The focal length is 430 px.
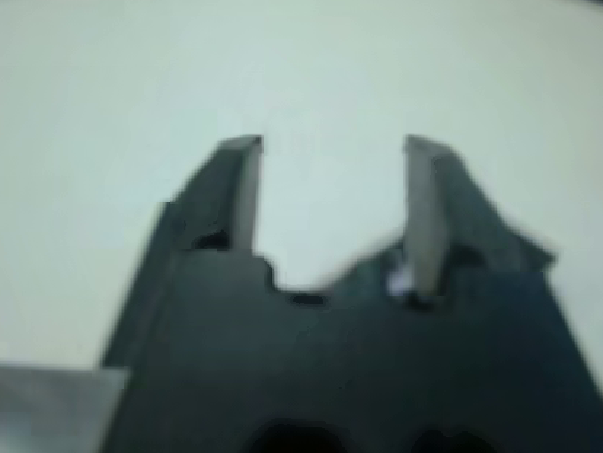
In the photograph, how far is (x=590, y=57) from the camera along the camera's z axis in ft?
1.496

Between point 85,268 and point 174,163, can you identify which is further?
point 174,163

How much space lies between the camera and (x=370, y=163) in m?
0.278

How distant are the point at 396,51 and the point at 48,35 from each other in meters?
0.324

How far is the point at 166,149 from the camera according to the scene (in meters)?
0.269

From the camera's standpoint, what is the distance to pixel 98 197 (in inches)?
9.12

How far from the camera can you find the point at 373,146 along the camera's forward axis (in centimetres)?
29.4

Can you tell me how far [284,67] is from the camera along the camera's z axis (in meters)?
0.375

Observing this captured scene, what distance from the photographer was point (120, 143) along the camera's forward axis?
0.269 meters

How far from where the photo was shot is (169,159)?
0.261m

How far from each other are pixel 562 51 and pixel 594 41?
0.286ft

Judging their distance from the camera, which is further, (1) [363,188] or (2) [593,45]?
(2) [593,45]

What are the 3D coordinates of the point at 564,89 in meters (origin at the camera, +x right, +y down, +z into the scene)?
(0.253, -0.131, 0.385)

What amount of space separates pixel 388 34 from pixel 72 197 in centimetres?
37.5

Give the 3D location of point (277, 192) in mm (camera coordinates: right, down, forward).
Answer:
(-14, -19, 245)

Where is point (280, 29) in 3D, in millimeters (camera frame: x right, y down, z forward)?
(-23, -210, 443)

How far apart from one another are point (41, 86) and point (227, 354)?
337 millimetres

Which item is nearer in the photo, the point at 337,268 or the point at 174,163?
the point at 337,268

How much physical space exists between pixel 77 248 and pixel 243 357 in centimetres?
18.4

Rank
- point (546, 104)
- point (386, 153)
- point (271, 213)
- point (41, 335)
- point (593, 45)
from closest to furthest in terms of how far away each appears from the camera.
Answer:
point (41, 335) < point (271, 213) < point (386, 153) < point (546, 104) < point (593, 45)

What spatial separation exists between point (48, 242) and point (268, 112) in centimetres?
16.8

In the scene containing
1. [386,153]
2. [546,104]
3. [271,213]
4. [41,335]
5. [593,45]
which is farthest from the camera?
[593,45]

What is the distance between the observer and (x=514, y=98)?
0.367 m
